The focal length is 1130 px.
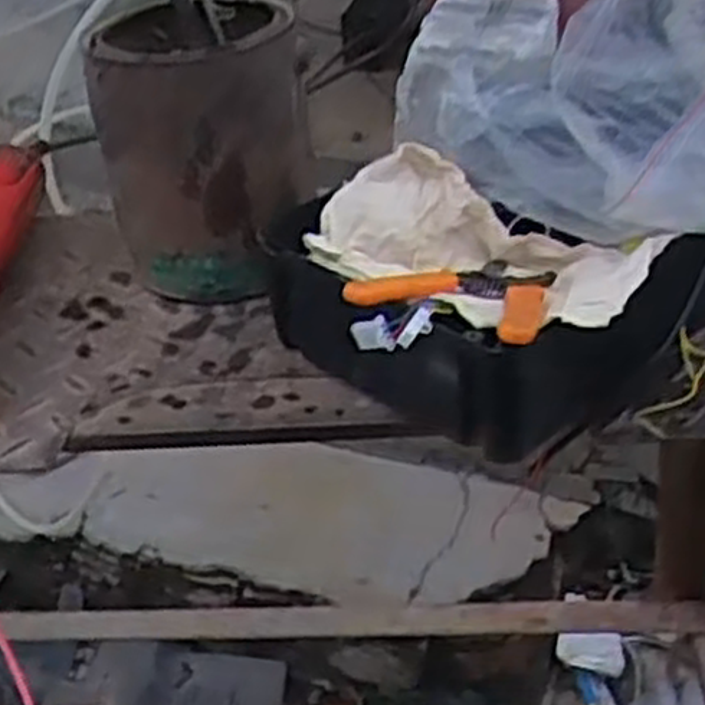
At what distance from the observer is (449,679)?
1.388m

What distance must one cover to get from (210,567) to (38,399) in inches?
28.63

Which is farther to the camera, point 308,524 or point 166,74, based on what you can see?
point 308,524

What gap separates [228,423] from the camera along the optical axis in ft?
2.307

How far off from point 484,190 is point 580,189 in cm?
5.9

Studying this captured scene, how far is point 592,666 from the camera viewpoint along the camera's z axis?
55.61 inches

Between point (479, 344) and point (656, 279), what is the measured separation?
0.362 feet

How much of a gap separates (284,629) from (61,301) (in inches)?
23.68

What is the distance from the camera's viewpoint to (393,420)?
0.690m

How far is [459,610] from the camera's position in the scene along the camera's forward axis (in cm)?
127.9

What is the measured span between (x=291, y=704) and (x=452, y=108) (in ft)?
2.900

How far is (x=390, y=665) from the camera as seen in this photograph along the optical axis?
4.468 ft

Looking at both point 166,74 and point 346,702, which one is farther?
point 346,702

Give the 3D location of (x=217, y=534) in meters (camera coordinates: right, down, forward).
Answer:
(-0.170, 0.229, 1.415)

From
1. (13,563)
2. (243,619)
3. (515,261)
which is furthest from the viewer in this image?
(13,563)

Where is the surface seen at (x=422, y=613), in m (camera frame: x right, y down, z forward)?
(0.080, 0.300, 1.287)

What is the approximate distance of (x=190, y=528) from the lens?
142.2 cm

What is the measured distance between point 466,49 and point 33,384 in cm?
75.2

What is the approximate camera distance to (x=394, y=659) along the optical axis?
1.361 meters

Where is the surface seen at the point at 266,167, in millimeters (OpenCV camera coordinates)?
(-59, -128, 794)

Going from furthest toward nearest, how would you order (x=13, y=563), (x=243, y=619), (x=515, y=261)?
1. (x=13, y=563)
2. (x=243, y=619)
3. (x=515, y=261)

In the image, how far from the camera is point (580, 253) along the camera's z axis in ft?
2.351

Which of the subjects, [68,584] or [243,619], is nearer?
[243,619]
